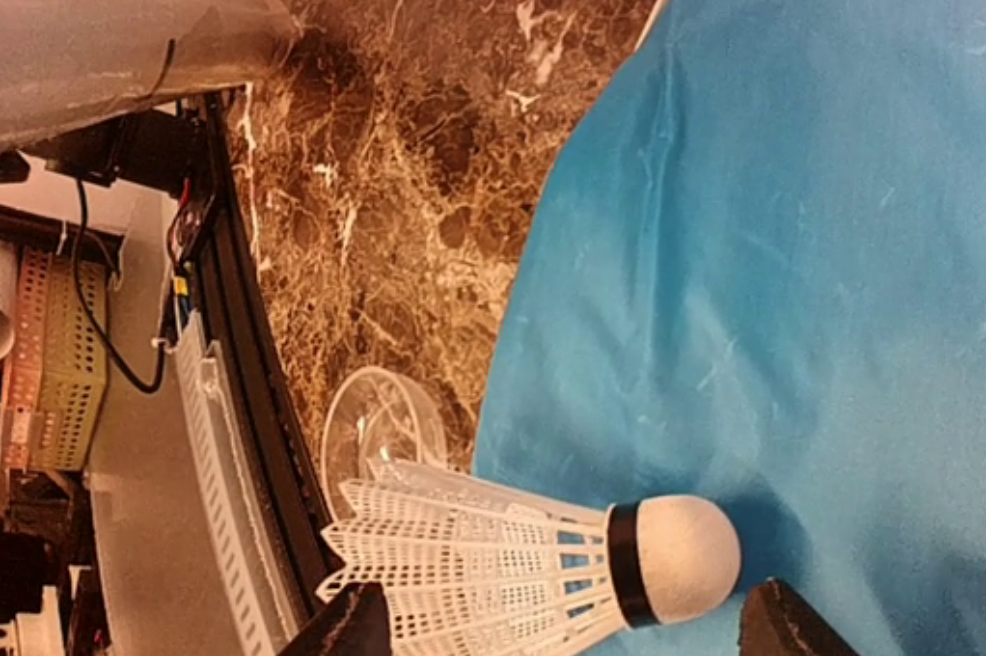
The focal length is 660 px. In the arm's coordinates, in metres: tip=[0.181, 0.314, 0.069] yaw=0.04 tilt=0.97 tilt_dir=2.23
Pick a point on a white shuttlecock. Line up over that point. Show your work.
White shuttlecock: at (506, 579)
Where the gripper would land: (656, 592)
Error right in the image ≈ -0.030 m
Error up in the image ≈ 0.000 m
Image right, in the arm's axes = (cos(yaw), sin(yaw)) = (cos(0.04), sin(0.04)) = (0.999, 0.040)
Image up, in the arm's axes = (-sin(yaw), cos(yaw)) = (-0.040, 0.999)
Move = error right × image right + error up × image up = -0.030 × (0.999, 0.040) + 0.000 × (-0.040, 0.999) = (-0.030, -0.001) m
Goal = tip + move = (0.181, 0.314) + (-0.030, -0.001) = (0.151, 0.313) m
Length of the move = √((-0.030)² + (-0.001)²) = 0.030 m
Lined up before the move (within 0.02 m)? 0.030 ≥ 0.02, so no
